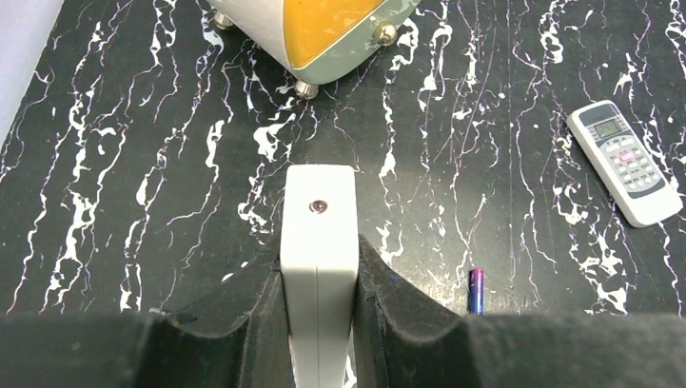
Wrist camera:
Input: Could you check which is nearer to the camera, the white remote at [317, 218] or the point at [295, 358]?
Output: white remote at [317, 218]
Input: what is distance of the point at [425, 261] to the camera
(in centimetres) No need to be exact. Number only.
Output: 39
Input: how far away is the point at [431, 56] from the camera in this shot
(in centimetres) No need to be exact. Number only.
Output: 46
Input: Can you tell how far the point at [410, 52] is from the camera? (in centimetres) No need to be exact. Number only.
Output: 46
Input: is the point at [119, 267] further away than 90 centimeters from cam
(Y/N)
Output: N
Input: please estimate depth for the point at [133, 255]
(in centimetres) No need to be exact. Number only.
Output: 37
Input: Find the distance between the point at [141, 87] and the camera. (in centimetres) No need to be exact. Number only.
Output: 42
